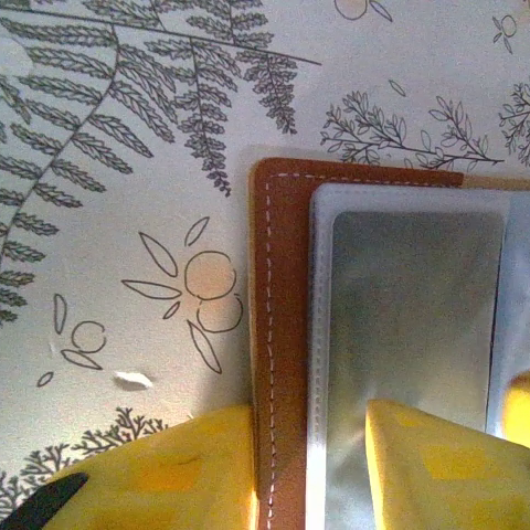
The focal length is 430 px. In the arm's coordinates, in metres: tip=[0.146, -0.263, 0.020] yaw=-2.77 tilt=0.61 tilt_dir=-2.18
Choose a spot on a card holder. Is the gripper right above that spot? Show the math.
Card holder: pixel (283, 331)
Where the gripper would land: (304, 417)
Gap right in the image: about -0.005 m
Gap up in the image: about 0.021 m
Image right, in the arm's axes = (cos(yaw), sin(yaw)) = (cos(-2.77), sin(-2.77)) = (-0.932, -0.363)
Image up, in the arm's axes = (-sin(yaw), cos(yaw)) = (0.363, -0.932)
Move = gap right * image right + gap up * image up = -0.005 * (-0.932, -0.363) + 0.021 * (0.363, -0.932) = (0.012, -0.018) m
Goal = tip + move = (0.146, -0.263) + (0.012, -0.018) = (0.158, -0.281) m
Length of the move = sqrt(0.012^2 + (-0.018)^2) = 0.022 m
Lined up (within 0.02 m)? 0.022 >= 0.02, so no
